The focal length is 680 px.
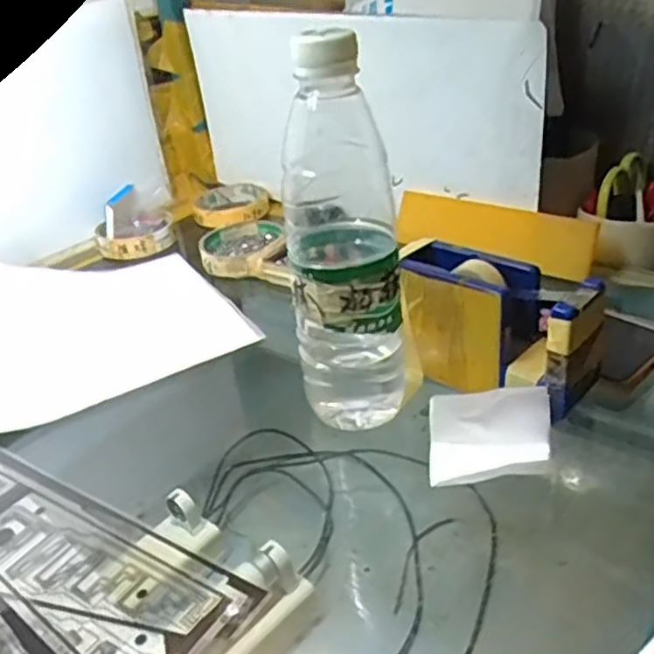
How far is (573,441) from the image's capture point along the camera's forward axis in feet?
2.072

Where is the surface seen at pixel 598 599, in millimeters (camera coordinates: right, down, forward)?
(204, 204, 509)

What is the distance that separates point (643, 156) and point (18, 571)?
23.58 inches

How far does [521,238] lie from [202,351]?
294mm

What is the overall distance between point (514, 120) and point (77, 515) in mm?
441

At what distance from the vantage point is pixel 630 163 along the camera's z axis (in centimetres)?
60.1

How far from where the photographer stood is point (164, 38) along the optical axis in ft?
2.571

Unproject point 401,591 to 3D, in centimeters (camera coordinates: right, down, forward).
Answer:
(5.8, 20.4, 52.3)

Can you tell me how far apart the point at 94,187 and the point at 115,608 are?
537 mm

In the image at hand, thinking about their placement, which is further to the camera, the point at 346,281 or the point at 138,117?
the point at 138,117

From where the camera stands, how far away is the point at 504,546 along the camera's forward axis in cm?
54.7

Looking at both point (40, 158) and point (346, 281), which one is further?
point (40, 158)

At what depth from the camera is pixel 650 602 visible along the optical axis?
0.499 m

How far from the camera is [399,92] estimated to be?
0.612 metres

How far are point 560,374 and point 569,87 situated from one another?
1.240 ft

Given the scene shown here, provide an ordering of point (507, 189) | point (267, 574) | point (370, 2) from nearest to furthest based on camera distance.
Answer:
point (267, 574), point (507, 189), point (370, 2)

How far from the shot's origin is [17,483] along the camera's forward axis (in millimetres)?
415

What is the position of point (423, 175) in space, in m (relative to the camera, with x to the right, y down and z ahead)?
(0.093, -0.146, 0.652)

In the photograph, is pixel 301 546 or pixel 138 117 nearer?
pixel 301 546

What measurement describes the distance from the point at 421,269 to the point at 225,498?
1.006ft

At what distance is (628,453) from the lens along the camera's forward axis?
62.3 centimetres

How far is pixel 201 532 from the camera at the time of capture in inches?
21.71

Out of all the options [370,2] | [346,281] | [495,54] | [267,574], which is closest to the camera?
[346,281]
